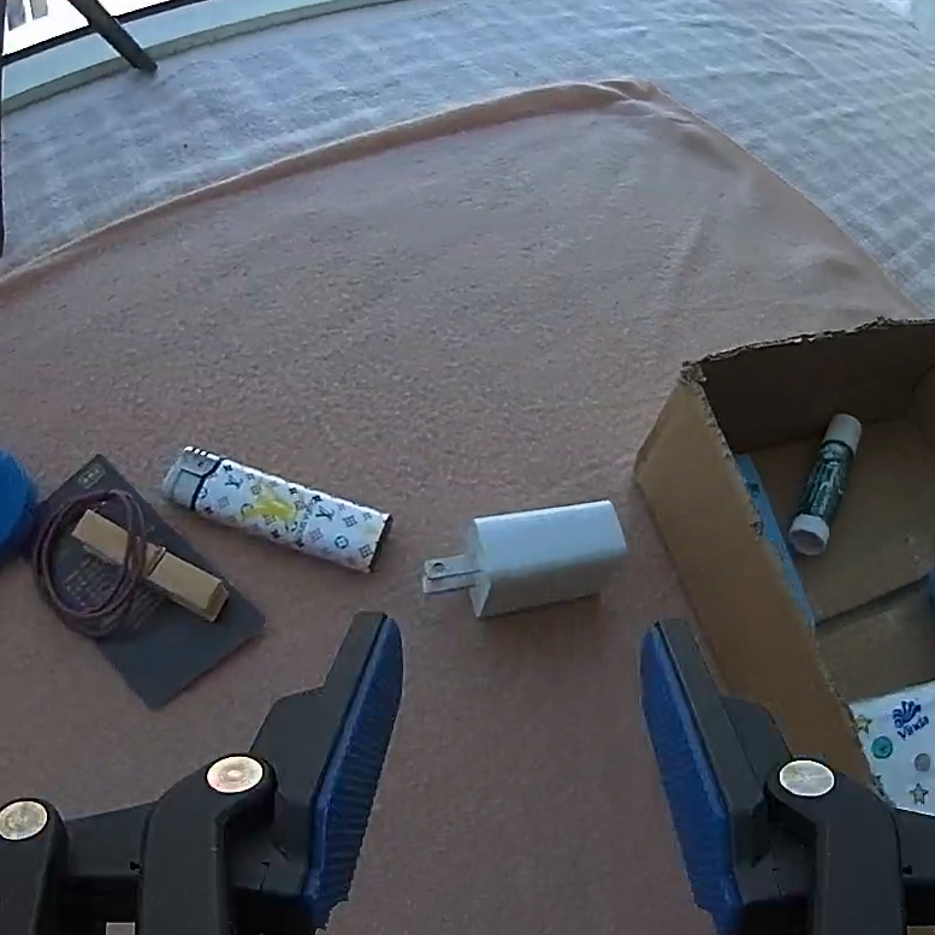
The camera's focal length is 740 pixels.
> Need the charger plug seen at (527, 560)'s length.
Estimated 6.5 centimeters.
